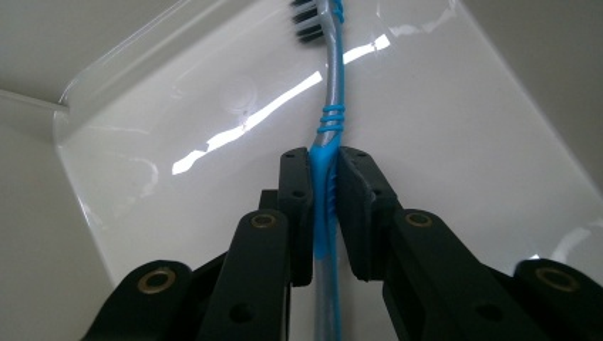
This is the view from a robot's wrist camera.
### Does this frame include the white tray? Write 1 for yes and 0 for no.
1

### So is pixel (215,161) further from the camera than 8 centimetres, would you say? Write 1 for yes and 0 for no.
1

### Distance to pixel (226,233) exceeds distance to pixel (525,85) by how much, in centimeters? Roughly is fine.
2 centimetres

